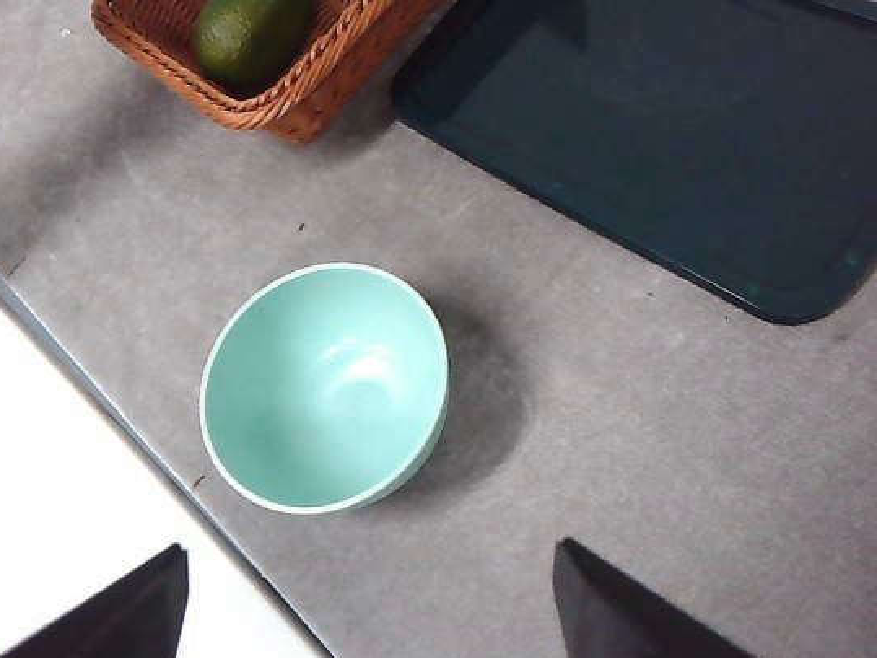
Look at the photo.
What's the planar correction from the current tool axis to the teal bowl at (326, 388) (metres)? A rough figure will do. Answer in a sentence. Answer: Aligning the claw with the teal bowl at (326, 388) in the gripper's own frame takes 0.02 metres to the left and 0.07 metres down.
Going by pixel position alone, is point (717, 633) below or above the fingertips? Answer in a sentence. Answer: Point (717, 633) appears below the fingertips in the photo.
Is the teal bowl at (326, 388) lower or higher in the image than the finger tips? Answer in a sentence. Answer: In the image, the teal bowl at (326, 388) appears higher than the finger tips.
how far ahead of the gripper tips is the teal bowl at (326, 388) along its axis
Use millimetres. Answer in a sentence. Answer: Moving straight along its axis, the tool tip reaches the level of the teal bowl at (326, 388) after 258 millimetres.
